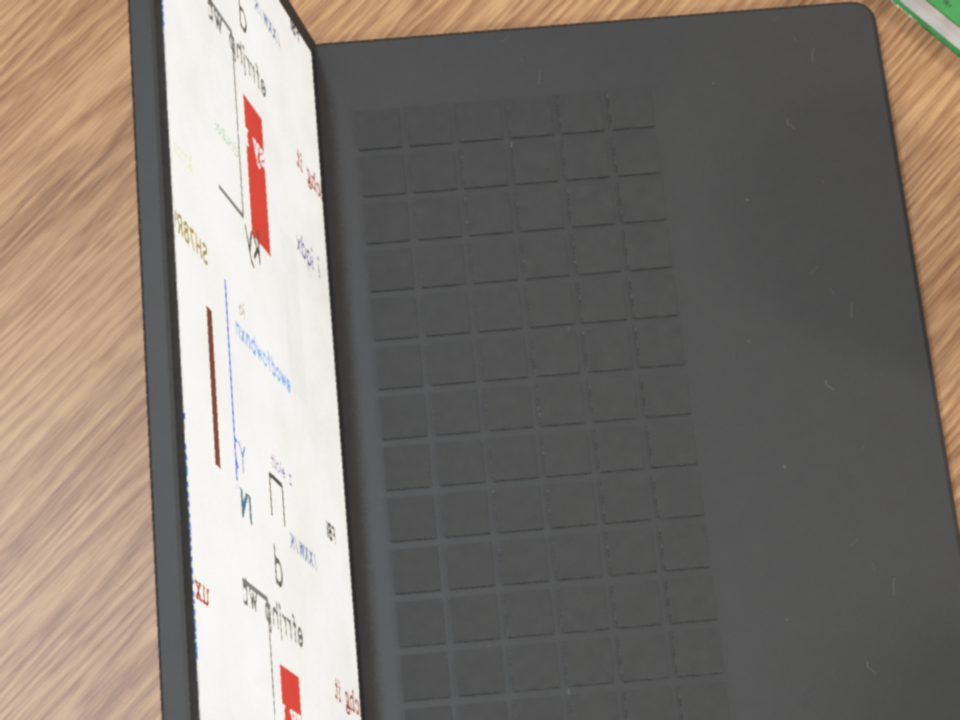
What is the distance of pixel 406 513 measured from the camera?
0.868 meters

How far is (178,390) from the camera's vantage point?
2.247 ft

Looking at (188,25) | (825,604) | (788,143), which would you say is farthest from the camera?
(788,143)

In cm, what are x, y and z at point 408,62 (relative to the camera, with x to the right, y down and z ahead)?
(-2.7, -11.3, 93.0)

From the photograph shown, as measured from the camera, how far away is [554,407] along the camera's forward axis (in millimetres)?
882

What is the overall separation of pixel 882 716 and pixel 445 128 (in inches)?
10.58

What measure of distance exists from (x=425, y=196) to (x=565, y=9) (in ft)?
0.330

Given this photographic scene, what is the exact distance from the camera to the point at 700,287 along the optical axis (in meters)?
0.899

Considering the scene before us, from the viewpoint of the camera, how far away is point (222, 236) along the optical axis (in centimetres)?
75.5

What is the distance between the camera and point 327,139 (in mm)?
919

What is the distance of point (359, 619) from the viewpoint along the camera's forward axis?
856mm

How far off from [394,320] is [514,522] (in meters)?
0.088

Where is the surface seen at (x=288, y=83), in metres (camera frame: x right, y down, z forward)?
(-0.068, -0.099, 0.876)

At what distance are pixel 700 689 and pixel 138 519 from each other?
0.209m

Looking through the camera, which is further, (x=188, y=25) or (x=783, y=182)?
(x=783, y=182)

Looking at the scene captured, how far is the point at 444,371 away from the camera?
0.886 m

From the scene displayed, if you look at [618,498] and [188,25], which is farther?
[618,498]
